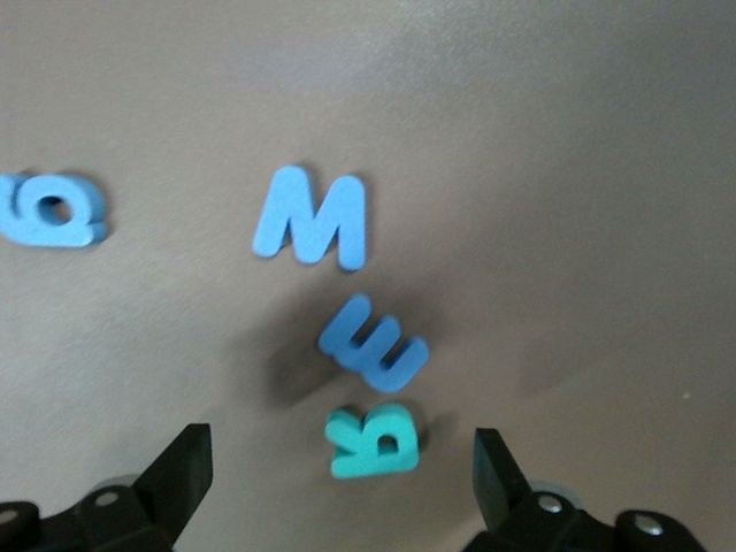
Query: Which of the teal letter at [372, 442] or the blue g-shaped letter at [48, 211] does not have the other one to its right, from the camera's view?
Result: the teal letter
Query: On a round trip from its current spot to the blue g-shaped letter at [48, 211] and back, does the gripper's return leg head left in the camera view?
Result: no
